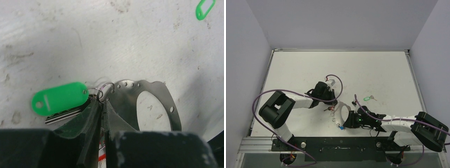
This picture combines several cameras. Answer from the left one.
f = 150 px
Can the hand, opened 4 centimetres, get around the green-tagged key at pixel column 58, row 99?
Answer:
yes
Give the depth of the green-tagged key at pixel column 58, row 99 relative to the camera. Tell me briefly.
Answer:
That's 12.9 centimetres.
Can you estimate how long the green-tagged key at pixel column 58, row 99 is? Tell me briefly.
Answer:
close to 4.5 centimetres
